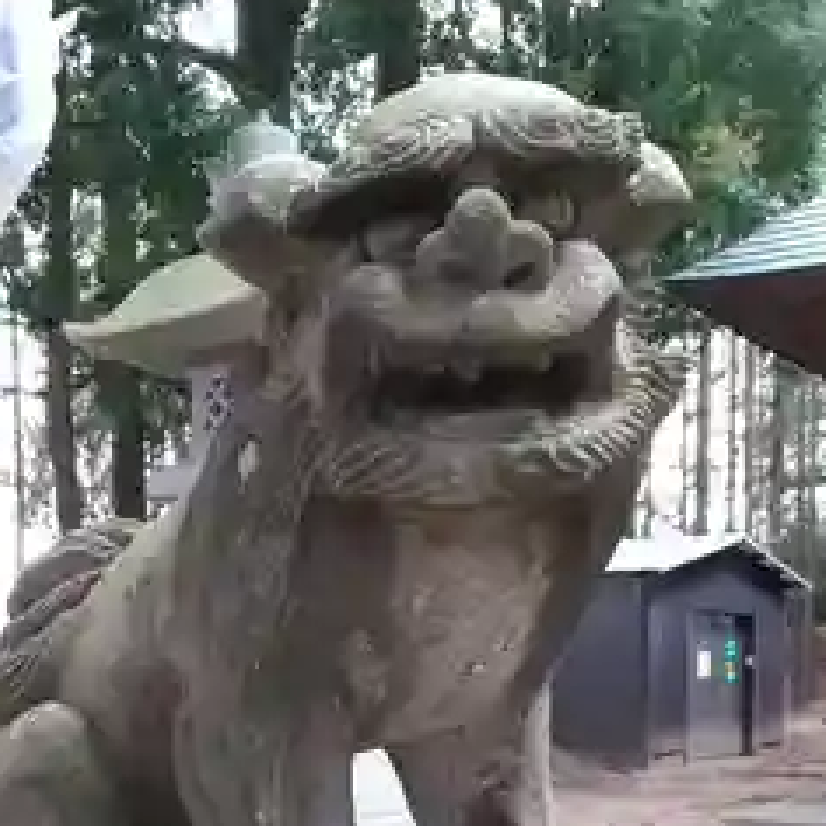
Who is nearer to the camera, the stone komainu statue or the stone lantern? -> the stone komainu statue
